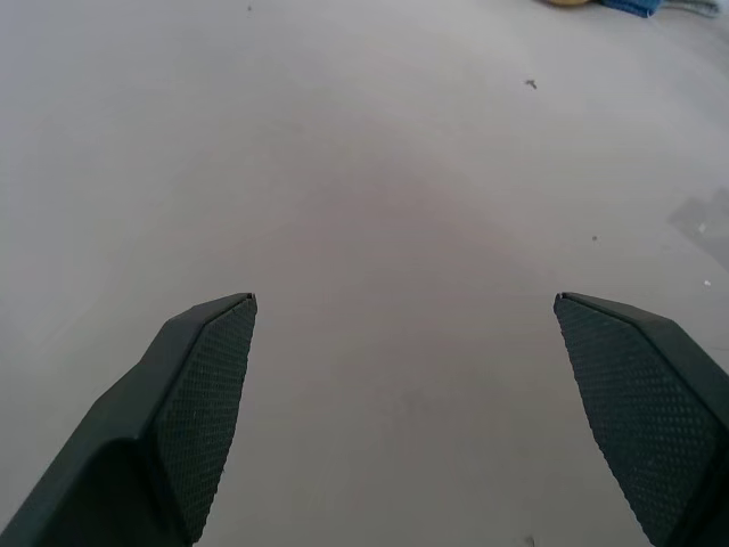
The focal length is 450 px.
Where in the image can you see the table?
(376, 171)

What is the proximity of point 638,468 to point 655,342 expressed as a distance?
0.02 meters

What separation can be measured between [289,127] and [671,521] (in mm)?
181

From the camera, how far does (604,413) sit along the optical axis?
0.08 meters

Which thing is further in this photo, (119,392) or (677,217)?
(677,217)

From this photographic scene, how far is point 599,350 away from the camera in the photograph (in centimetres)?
8.5

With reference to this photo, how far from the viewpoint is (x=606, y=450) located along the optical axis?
0.08 meters

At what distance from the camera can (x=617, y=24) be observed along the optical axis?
1.055 feet

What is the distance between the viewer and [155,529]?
62 mm

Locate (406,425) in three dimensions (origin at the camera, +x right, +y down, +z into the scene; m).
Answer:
(0.011, 0.037, 0.112)

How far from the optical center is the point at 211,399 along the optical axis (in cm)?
7.4

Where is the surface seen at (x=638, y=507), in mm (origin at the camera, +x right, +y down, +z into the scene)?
(45, 38, 72)

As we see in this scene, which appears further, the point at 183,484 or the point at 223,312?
the point at 223,312

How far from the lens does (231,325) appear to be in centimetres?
8.6

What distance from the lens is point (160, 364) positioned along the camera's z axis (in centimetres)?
6.7

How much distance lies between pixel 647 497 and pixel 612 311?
0.03 meters

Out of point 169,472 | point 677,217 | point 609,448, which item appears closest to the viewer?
point 169,472
